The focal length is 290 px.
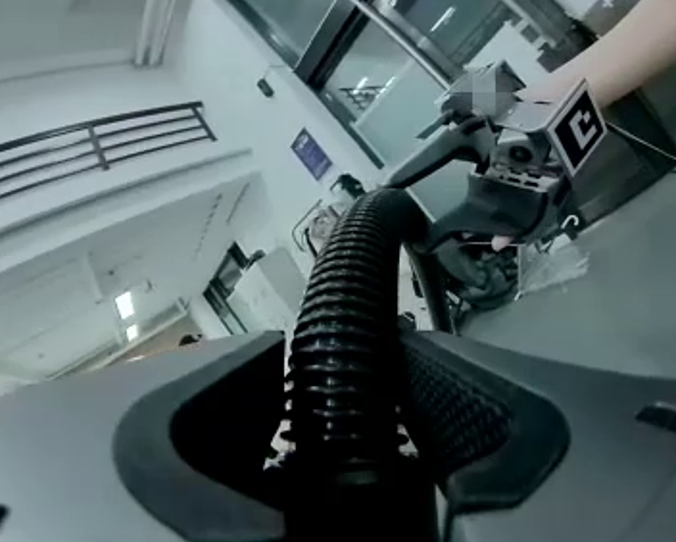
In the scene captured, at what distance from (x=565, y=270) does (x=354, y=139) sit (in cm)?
210.8

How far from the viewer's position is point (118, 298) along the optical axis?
3.313m

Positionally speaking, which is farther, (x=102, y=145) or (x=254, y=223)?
(x=254, y=223)

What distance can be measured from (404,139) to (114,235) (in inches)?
109.38

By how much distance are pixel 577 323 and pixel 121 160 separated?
3957mm

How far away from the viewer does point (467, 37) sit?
5.199 feet

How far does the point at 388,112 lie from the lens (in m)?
2.321

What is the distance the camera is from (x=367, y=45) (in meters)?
2.114

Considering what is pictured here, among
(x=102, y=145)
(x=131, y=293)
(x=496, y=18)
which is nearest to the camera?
(x=496, y=18)

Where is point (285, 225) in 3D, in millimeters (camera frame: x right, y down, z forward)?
(-630, -523, 3406)

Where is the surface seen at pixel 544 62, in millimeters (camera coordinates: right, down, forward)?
(1462, -1345, 1404)

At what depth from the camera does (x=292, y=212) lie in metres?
3.204

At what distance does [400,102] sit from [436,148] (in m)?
2.444

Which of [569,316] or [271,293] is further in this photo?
[271,293]

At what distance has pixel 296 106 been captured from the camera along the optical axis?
242.8cm

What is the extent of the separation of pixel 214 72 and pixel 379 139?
224.1 cm

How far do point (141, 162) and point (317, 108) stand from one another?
5.874 ft

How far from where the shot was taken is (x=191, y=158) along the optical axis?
2.624m

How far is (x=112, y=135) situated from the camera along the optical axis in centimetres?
244.9

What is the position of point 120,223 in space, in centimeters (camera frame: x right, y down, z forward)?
(-188.3, -31.2, 216.6)

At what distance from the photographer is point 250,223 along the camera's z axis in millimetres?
3874

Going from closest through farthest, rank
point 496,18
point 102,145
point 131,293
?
point 496,18 → point 102,145 → point 131,293
